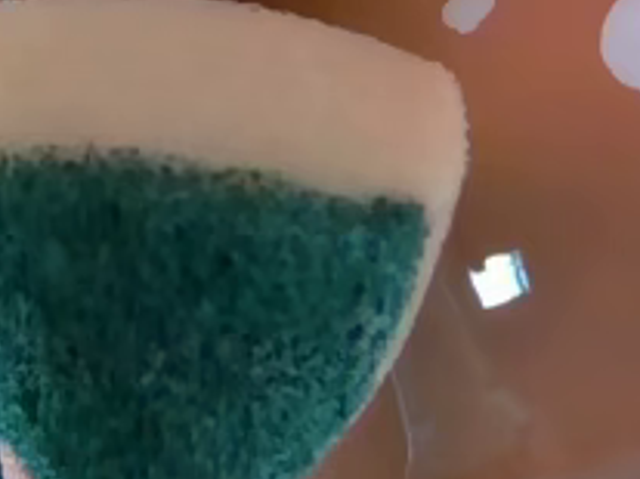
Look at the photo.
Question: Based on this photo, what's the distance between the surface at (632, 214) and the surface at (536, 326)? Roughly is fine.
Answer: around 3 cm

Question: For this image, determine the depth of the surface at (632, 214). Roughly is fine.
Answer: around 19 cm

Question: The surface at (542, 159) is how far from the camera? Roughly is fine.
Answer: around 18 cm

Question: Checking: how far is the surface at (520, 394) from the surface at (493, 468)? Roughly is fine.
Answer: around 2 cm

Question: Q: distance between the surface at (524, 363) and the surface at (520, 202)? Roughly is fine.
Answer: around 3 cm

